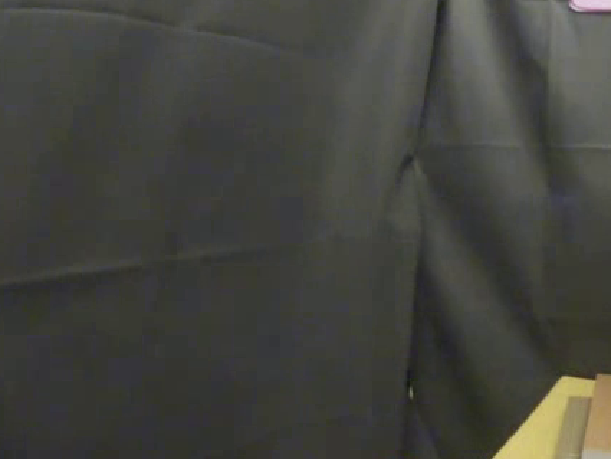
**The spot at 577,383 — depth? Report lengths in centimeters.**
About 77.6 cm

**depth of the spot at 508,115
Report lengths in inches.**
About 36.2 in

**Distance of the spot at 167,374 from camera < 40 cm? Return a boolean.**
False

